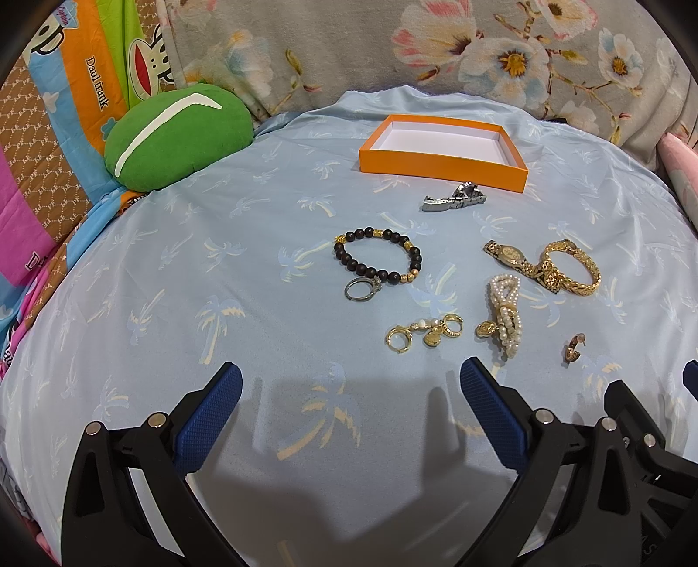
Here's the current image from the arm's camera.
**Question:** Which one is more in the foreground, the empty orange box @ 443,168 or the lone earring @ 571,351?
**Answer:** The lone earring

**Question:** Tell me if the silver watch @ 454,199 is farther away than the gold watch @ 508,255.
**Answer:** Yes

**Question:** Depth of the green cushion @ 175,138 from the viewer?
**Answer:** Approx. 399mm

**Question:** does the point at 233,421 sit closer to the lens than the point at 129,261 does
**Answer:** Yes

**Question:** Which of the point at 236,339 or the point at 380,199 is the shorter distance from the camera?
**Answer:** The point at 236,339

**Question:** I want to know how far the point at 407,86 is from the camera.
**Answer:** Approx. 429mm

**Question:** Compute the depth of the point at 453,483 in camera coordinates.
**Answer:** Approx. 90mm

